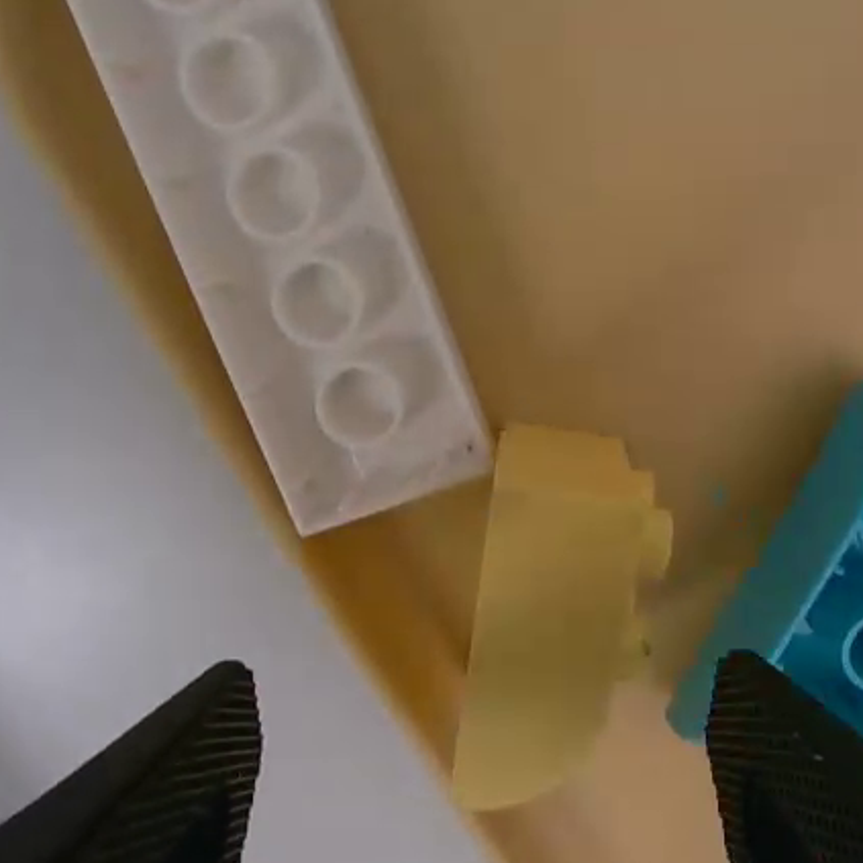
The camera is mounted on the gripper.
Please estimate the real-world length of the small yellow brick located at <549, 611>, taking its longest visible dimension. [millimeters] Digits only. 54
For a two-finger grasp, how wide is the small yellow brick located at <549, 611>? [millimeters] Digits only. 23
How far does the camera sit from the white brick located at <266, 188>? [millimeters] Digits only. 115
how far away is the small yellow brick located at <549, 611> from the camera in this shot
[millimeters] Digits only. 107
